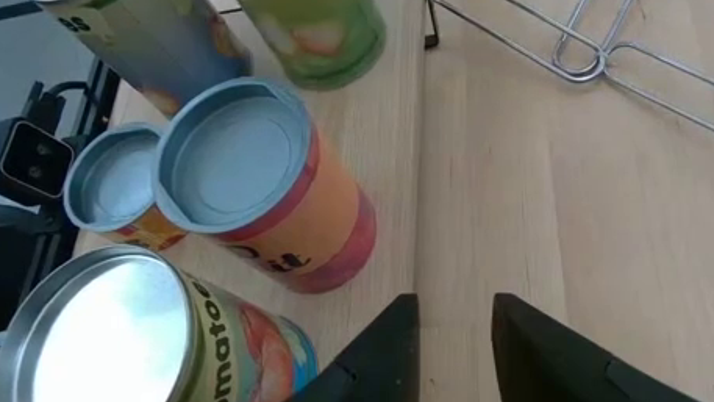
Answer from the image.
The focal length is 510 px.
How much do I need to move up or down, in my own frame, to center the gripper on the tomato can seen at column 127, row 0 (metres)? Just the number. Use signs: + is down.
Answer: -0.075
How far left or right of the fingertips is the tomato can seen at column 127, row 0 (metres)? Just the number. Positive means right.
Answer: -0.142
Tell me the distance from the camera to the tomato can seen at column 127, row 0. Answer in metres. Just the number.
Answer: 0.228
